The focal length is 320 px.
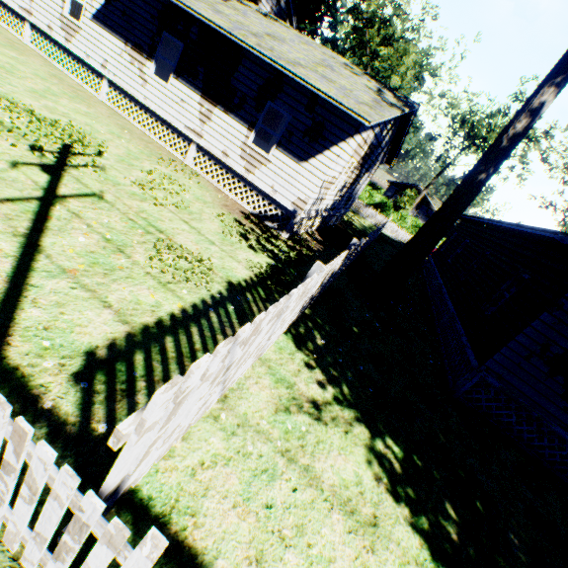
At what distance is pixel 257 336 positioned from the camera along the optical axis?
321 centimetres

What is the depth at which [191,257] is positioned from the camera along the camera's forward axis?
6944mm

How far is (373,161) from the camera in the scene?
1667 centimetres

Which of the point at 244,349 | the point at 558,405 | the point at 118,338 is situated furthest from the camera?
the point at 558,405

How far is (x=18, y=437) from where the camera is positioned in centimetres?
177

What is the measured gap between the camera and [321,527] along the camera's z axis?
12.0 feet

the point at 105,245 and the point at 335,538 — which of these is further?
the point at 105,245

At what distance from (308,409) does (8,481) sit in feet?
12.8

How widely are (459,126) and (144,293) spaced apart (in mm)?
55824

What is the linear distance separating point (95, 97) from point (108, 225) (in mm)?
10950

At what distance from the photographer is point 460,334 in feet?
34.1

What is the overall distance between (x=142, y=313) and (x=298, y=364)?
290 cm

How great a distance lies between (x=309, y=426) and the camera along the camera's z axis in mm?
4823

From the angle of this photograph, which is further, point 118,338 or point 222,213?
point 222,213

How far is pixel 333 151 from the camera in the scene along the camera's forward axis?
34.4 feet

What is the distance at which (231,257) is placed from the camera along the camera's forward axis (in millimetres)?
8074

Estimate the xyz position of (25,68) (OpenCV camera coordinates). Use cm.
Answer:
(-941, -781, 1127)

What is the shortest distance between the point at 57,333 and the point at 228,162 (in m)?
9.52

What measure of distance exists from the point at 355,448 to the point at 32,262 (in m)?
5.53

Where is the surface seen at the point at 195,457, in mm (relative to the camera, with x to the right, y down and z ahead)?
(-992, 1924, 3473)

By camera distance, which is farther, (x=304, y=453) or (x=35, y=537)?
(x=304, y=453)

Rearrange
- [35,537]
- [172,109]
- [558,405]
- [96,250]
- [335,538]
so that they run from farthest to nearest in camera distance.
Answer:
[172,109] > [558,405] > [96,250] > [335,538] > [35,537]

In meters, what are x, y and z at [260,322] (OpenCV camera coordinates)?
(-0.21, 0.34, 2.76)
